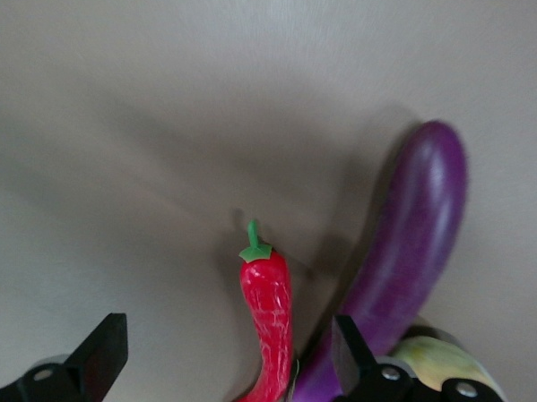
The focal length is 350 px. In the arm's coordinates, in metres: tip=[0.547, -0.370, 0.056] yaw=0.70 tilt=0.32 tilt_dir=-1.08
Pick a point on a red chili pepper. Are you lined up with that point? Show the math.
Red chili pepper: pixel (264, 276)
Going straight down, the gripper lands at: (241, 258)
Offset right in the picture ≈ 0.014 m
Offset up in the picture ≈ -0.007 m
Picture right, in the arm's axes = (cos(yaw), sin(yaw)) = (cos(0.70), sin(0.70)) = (0.765, 0.644)
Picture up, in the arm's axes = (-sin(yaw), cos(yaw)) = (-0.644, 0.765)
Move = offset right · picture right + offset up · picture up = 0.014 · (0.765, 0.644) + (-0.007) · (-0.644, 0.765) = (0.015, 0.004) m
New position = tip + move = (0.547, -0.370) + (0.015, 0.004) = (0.562, -0.366) m
Distance to move = √(0.015² + 0.004²) = 0.016 m
Lined up (within 0.02 m)? 0.016 < 0.02, so yes
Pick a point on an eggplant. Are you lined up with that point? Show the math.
Eggplant: pixel (422, 209)
Going straight down, the gripper lands at: (241, 258)
Offset right in the picture ≈ 0.092 m
Offset up in the picture ≈ 0.045 m
Picture right, in the arm's axes = (cos(yaw), sin(yaw)) = (cos(0.70), sin(0.70)) = (0.765, 0.644)
Picture up, in the arm's axes = (-sin(yaw), cos(yaw)) = (-0.644, 0.765)
Move = offset right · picture right + offset up · picture up = 0.092 · (0.765, 0.644) + 0.045 · (-0.644, 0.765) = (0.041, 0.094) m
New position = tip + move = (0.547, -0.370) + (0.041, 0.094) = (0.588, -0.276) m
Distance to move = √(0.041² + 0.094²) = 0.103 m
Lined up (within 0.02 m)? 0.103 ≥ 0.02, so no
